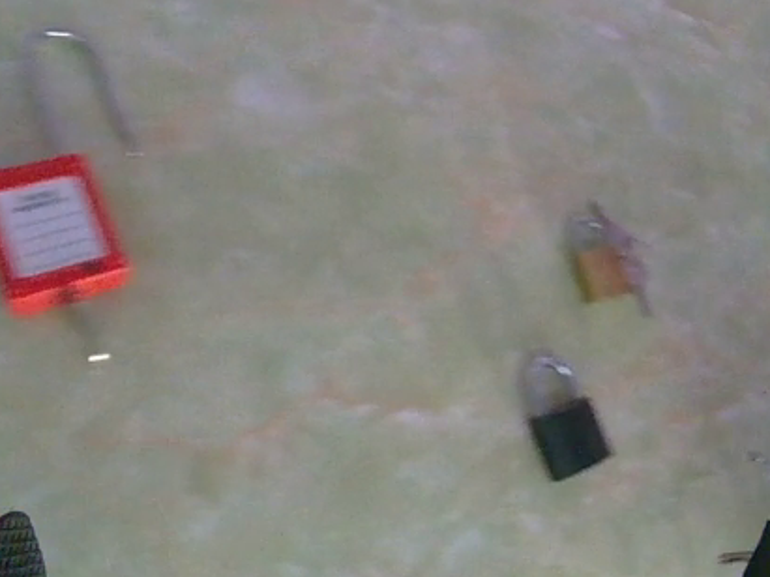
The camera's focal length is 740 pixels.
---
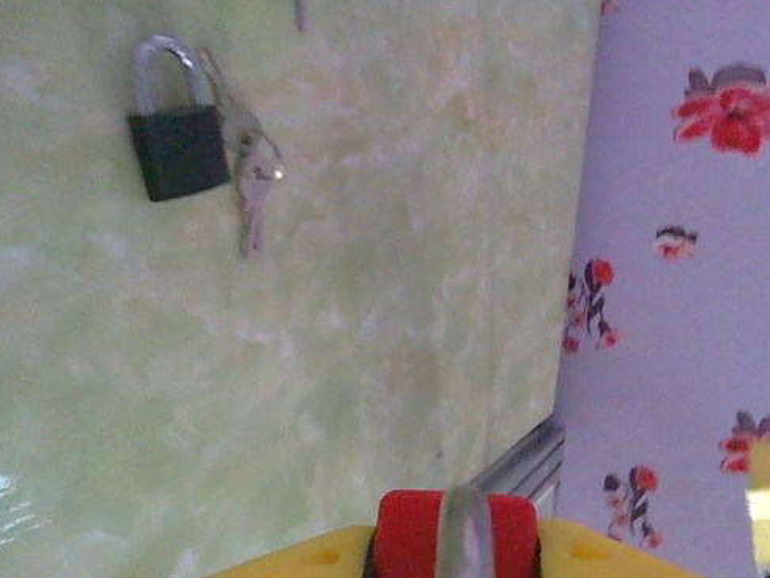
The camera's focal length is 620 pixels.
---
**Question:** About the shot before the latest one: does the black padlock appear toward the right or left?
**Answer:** right

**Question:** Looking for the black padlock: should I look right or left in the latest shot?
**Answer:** left

